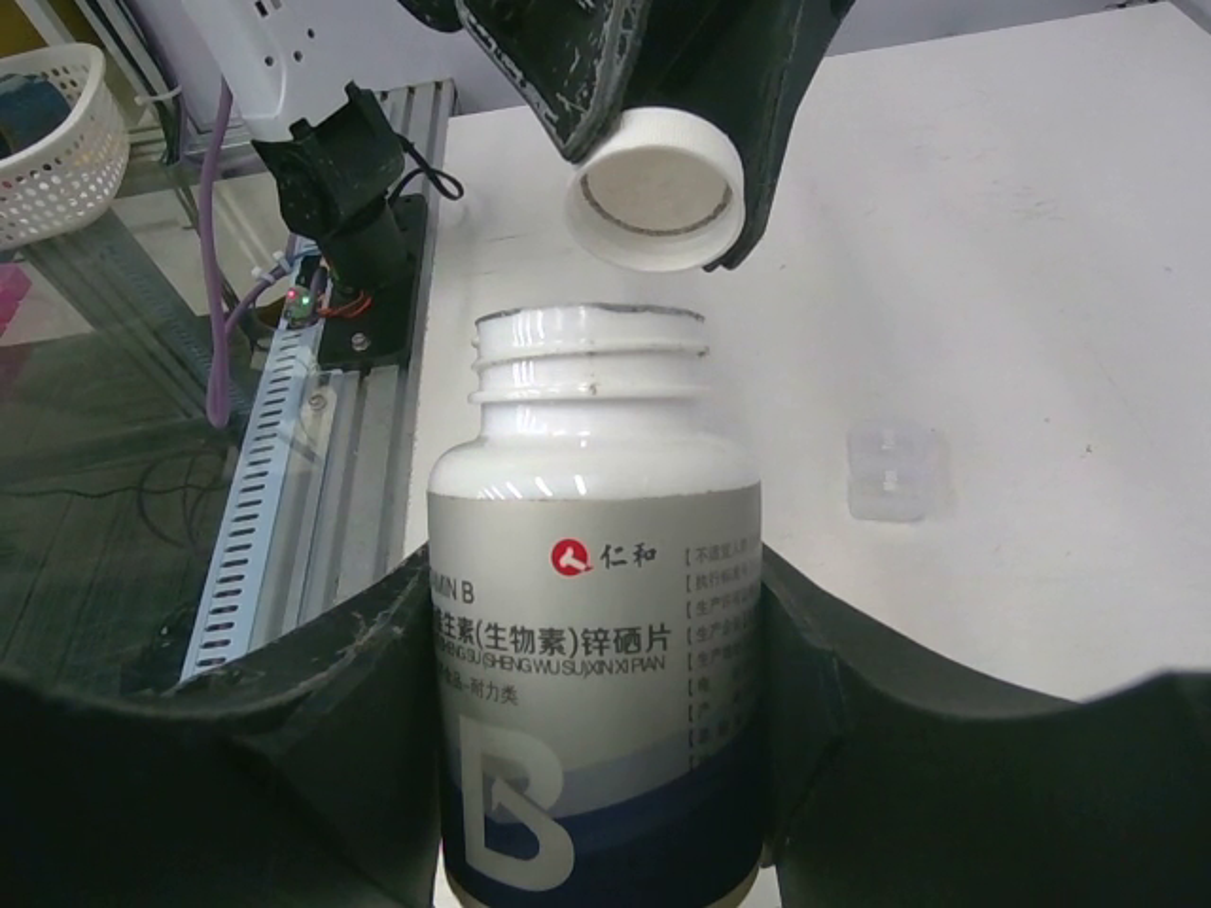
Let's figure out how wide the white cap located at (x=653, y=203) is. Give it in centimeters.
3.7 centimeters

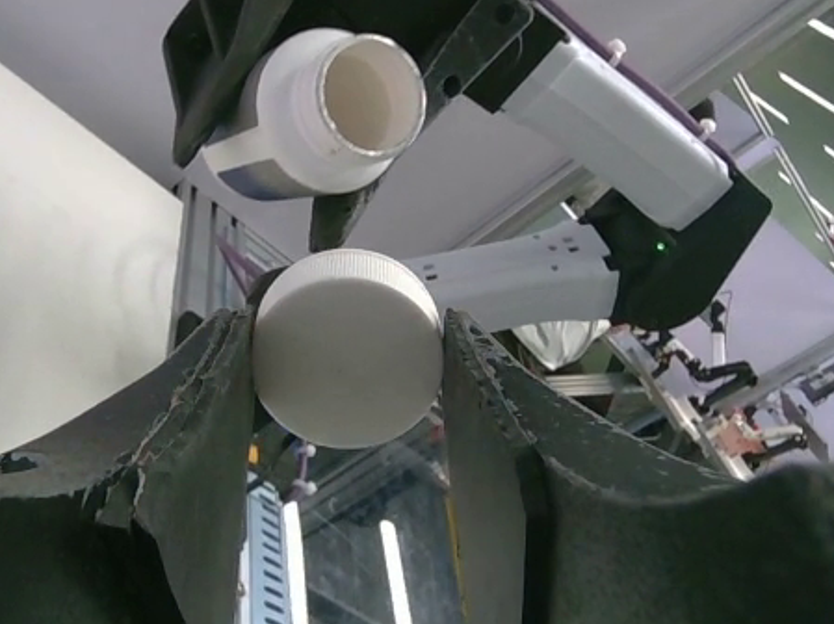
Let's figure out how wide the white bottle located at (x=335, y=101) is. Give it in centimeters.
4.9 centimeters

